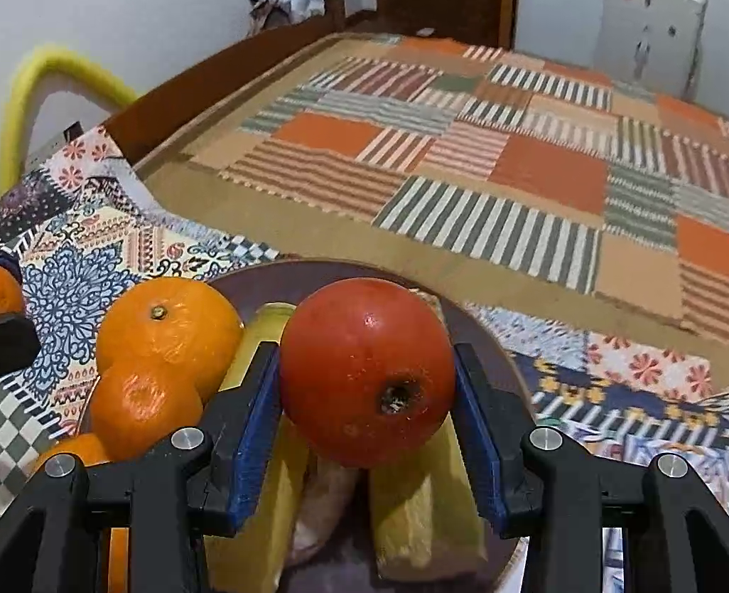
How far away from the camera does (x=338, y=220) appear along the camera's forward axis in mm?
570

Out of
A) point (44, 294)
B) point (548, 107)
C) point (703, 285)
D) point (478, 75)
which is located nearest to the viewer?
point (44, 294)

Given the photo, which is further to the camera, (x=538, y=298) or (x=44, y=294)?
(x=538, y=298)

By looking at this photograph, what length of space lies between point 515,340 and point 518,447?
0.372 meters

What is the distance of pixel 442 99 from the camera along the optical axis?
0.797m

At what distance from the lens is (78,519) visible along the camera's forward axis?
0.057 metres

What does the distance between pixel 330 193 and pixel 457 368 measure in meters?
0.535

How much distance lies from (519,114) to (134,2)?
4.083 ft

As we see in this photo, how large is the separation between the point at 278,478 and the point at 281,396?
1.18 inches

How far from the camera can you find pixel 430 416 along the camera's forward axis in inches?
4.08

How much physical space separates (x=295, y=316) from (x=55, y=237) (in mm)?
297

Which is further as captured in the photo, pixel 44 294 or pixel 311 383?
pixel 44 294

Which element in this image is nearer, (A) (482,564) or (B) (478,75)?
(A) (482,564)

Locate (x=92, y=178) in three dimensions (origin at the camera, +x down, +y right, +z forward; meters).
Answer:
(-0.160, -0.392, 0.528)

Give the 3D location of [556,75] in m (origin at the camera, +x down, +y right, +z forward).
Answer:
(-0.519, 0.468, 0.890)

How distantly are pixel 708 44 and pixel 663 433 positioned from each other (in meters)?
1.908

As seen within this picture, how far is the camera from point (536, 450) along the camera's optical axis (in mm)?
76

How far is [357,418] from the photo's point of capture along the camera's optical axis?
0.325ft

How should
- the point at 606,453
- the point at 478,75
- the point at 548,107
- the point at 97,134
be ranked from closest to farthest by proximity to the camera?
the point at 606,453 < the point at 97,134 < the point at 548,107 < the point at 478,75

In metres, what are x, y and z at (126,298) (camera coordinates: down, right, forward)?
(0.003, -0.099, 0.164)

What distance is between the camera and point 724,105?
1.266m

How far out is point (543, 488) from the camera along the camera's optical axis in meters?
0.071

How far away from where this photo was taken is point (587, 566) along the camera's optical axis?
49 mm
